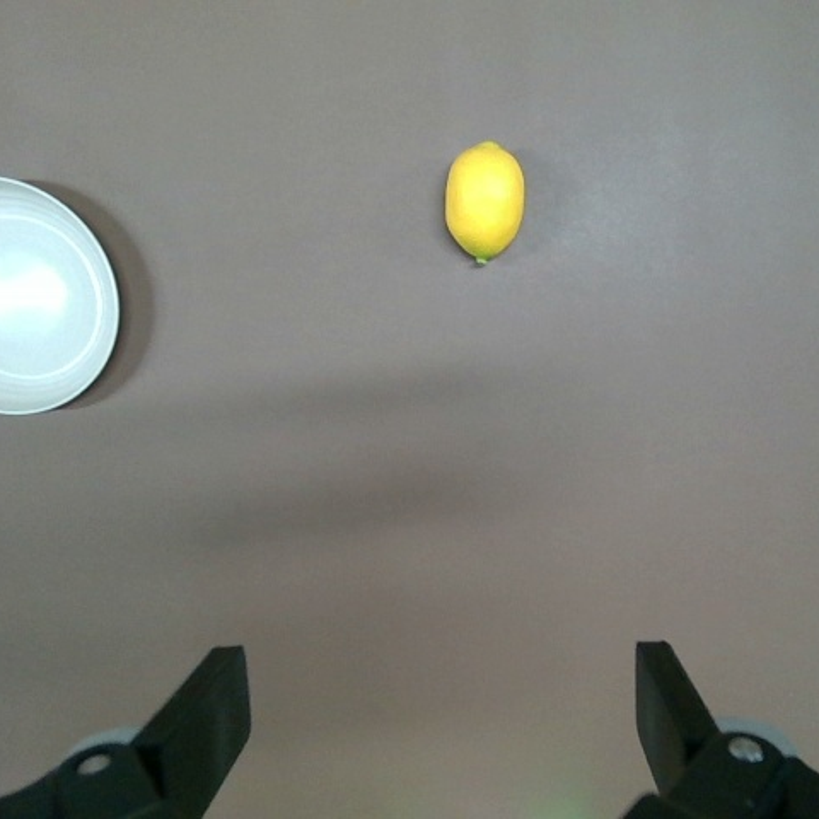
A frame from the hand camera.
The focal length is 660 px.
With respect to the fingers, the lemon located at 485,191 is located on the right.
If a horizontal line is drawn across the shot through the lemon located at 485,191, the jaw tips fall below it.
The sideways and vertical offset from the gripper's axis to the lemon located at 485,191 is 13 mm right and 186 mm up.
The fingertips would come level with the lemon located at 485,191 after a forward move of 359 mm.
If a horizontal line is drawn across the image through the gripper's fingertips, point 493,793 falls below it.
